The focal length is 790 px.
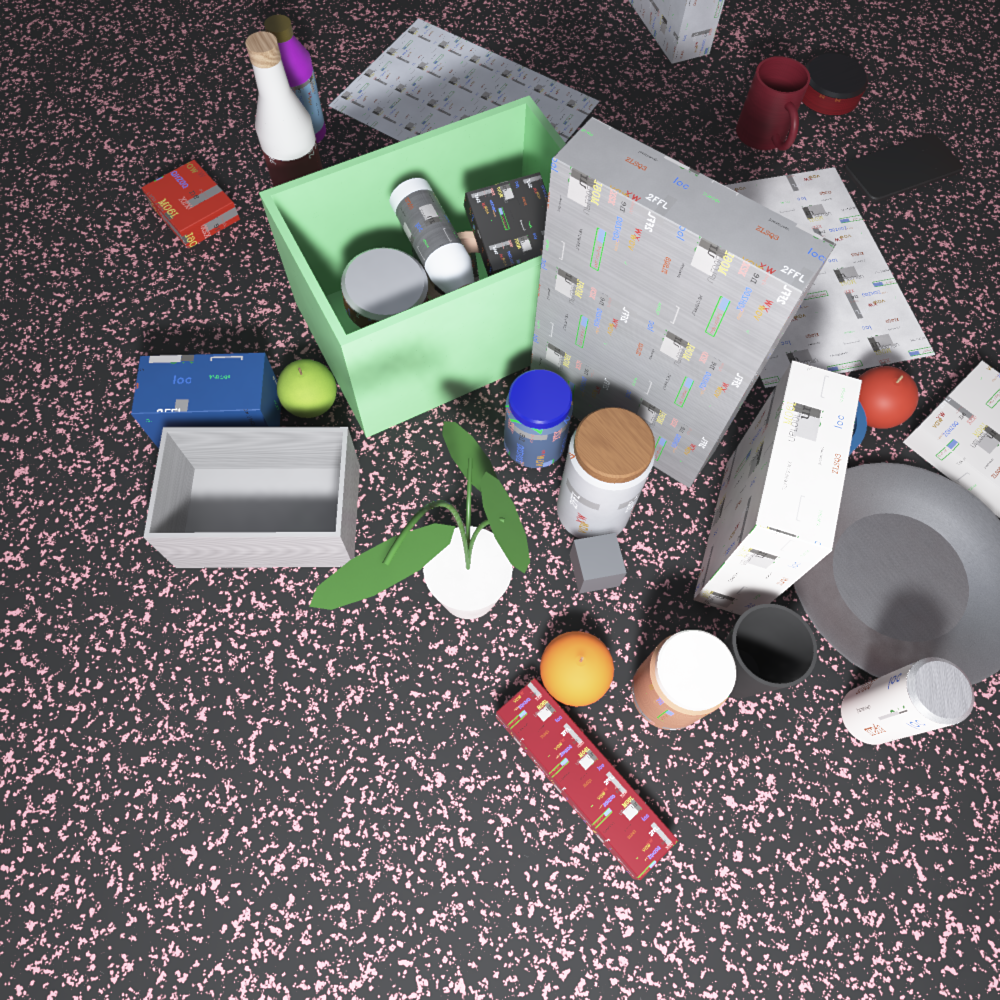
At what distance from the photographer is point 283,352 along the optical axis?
0.896 m

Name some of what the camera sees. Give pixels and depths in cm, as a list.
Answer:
- jar (605, 472): 67.5 cm
- plate (909, 574): 80.1 cm

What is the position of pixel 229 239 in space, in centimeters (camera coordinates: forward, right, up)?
(96.0, -32.8, 31.6)

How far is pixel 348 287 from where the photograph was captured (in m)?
0.770

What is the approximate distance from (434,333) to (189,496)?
30.7cm

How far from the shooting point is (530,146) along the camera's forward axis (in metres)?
0.861

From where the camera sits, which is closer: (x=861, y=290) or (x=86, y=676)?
(x=86, y=676)

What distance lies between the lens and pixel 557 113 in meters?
1.059

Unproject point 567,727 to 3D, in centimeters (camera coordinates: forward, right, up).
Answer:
(70.2, 6.0, -20.2)

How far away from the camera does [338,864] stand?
0.685 metres

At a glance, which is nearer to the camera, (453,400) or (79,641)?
(79,641)

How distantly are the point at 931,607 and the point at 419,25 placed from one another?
3.307 ft

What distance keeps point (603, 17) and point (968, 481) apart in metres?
0.817

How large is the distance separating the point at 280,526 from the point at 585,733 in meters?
0.365

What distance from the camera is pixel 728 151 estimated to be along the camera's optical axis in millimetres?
1038

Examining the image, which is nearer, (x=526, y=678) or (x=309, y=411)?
(x=526, y=678)

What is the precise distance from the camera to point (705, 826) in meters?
0.705

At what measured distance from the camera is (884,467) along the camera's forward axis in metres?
0.832
